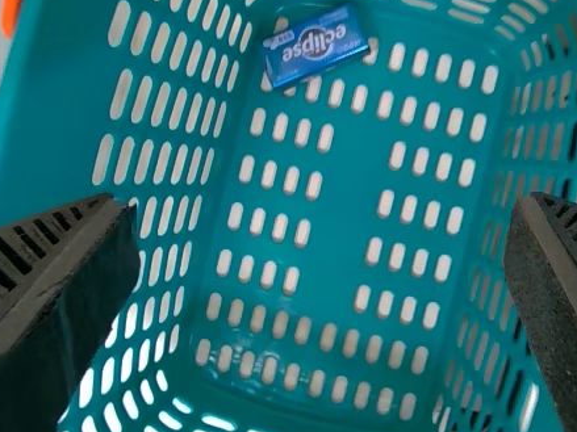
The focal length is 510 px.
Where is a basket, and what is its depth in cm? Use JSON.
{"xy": [318, 328], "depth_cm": 39.6}
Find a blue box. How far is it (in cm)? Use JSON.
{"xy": [306, 49], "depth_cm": 37.3}
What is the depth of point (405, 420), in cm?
39.1
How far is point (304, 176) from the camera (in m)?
0.40
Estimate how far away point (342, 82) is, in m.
0.40
